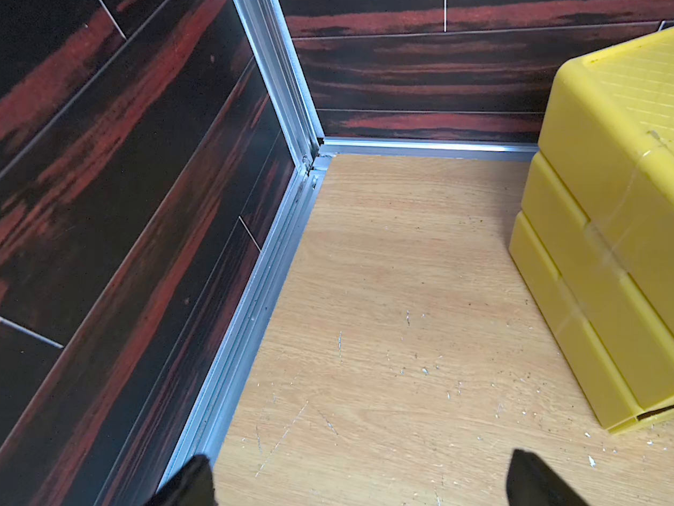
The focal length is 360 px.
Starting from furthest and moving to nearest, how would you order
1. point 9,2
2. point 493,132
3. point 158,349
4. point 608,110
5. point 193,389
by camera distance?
1. point 493,132
2. point 193,389
3. point 158,349
4. point 9,2
5. point 608,110

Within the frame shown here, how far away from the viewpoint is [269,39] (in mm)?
483

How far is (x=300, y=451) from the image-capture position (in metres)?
0.37

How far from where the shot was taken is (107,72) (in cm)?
31.7

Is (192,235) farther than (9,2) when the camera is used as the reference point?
Yes

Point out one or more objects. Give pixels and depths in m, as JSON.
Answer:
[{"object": "aluminium wall rail", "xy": [251, 318], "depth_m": 0.479}]

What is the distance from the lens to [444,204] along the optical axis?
1.627ft

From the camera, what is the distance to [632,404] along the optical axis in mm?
259

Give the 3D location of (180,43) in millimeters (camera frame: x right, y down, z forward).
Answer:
(-158, -198, 382)

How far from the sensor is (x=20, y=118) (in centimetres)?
26.5

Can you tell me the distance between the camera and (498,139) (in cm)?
52.0

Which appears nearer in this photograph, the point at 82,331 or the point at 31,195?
the point at 31,195

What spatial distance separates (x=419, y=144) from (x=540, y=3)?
225 millimetres

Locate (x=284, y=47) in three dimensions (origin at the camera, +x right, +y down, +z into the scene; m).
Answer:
(-0.070, -0.261, 0.506)

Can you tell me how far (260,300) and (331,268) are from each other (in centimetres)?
10.4

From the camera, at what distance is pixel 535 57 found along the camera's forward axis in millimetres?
415

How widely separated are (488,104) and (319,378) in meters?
0.40

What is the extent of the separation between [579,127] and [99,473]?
19.52 inches
